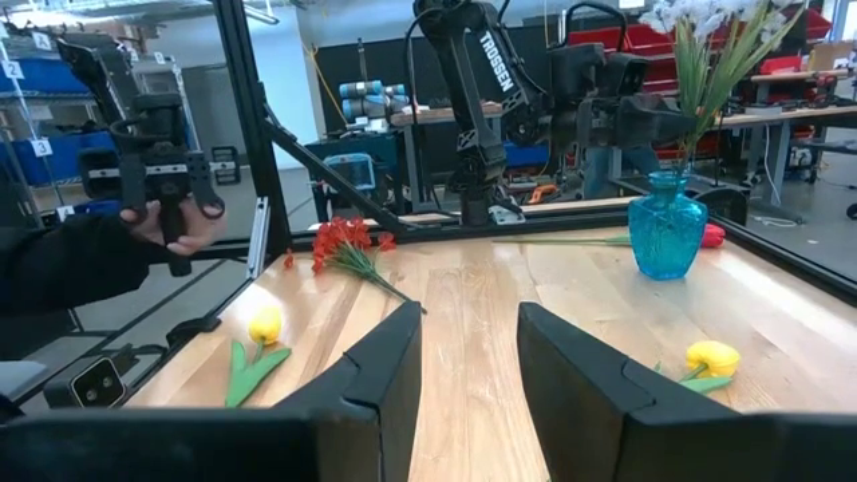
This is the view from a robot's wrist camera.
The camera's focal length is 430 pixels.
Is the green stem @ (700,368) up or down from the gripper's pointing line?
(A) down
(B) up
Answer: (A) down
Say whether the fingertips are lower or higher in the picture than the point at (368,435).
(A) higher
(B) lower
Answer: (A) higher
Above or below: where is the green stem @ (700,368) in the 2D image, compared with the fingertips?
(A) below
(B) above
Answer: (A) below
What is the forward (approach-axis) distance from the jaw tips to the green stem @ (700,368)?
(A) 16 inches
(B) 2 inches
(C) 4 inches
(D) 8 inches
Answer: (D) 8 inches
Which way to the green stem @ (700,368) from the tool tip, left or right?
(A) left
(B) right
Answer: (B) right
